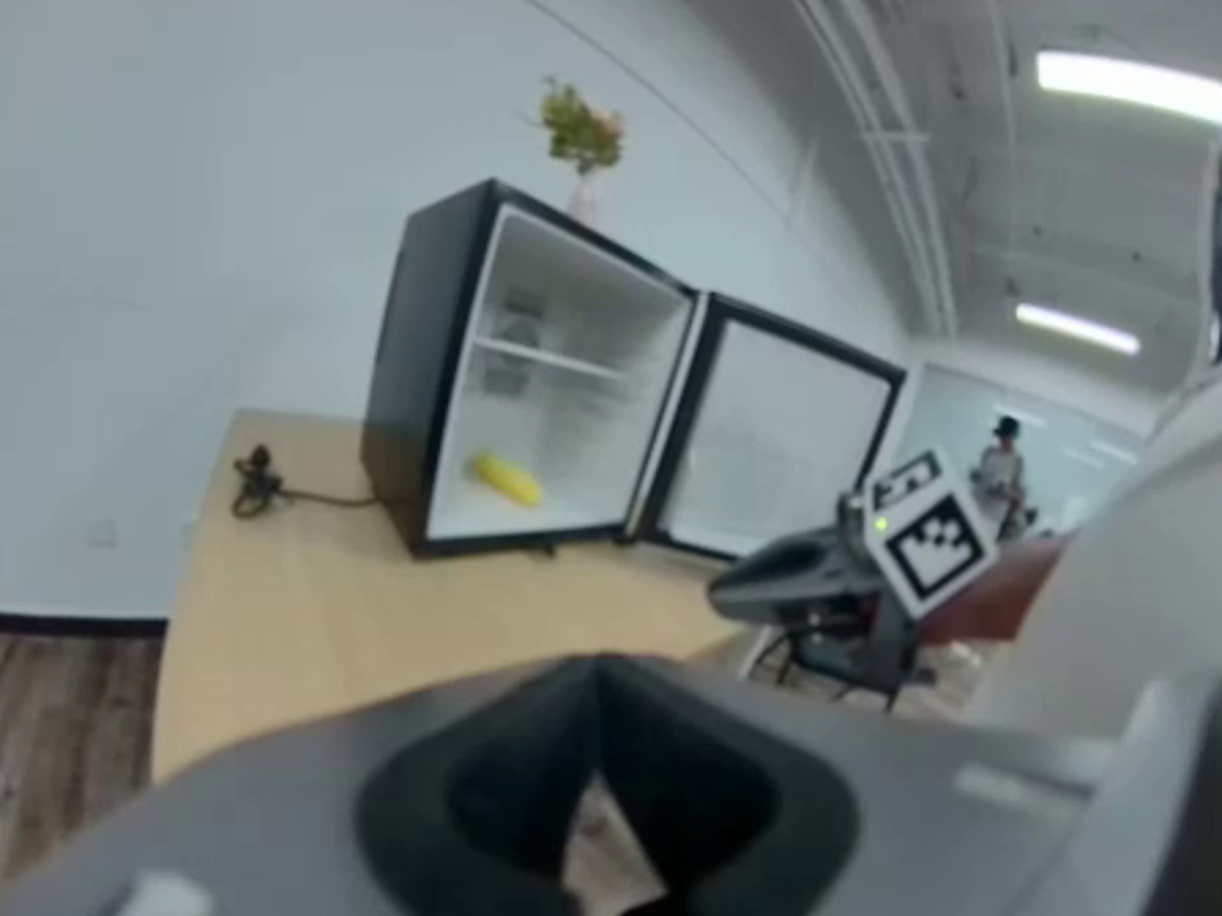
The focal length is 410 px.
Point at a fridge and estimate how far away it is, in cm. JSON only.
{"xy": [673, 414], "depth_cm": 68.9}
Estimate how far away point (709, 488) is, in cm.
71.2
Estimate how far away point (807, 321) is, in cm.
249.6
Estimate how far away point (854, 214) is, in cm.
258.6
